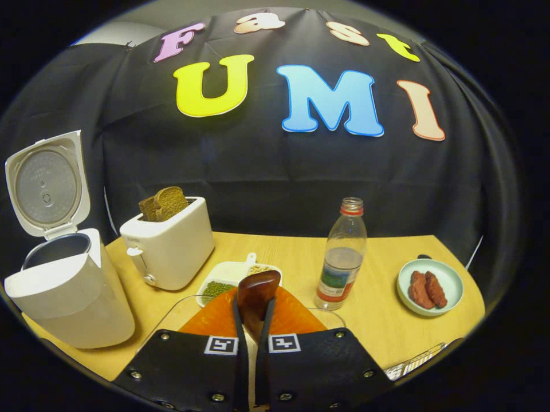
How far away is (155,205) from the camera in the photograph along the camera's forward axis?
302mm

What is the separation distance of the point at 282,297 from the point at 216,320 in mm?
49

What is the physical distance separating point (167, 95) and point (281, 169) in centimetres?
55.5

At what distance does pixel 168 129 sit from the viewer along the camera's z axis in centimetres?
54.0

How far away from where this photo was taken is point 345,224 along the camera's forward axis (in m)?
0.23

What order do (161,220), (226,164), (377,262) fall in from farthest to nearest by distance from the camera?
1. (226,164)
2. (377,262)
3. (161,220)

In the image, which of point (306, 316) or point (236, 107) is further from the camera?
point (236, 107)

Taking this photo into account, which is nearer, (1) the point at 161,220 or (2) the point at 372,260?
(1) the point at 161,220

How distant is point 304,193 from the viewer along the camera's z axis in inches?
23.02

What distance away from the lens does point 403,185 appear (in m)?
0.53

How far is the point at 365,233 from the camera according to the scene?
236 mm

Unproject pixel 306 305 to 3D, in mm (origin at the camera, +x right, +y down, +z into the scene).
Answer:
(66, 209, 293)

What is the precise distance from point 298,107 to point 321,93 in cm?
10.4

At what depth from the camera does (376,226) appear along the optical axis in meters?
0.59

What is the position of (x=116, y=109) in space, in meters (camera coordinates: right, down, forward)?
(-0.650, -0.486, 0.448)

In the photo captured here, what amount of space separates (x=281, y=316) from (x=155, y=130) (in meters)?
0.76

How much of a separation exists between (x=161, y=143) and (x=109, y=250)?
485mm

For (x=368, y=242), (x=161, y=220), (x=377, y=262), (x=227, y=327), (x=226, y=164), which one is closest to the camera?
(x=227, y=327)

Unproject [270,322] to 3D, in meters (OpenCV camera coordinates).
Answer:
(0.000, 0.072, 0.082)

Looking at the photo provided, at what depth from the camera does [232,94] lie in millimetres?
501

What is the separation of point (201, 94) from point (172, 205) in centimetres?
48.3

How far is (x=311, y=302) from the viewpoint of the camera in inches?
11.86

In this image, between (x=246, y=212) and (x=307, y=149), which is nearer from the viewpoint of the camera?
(x=307, y=149)
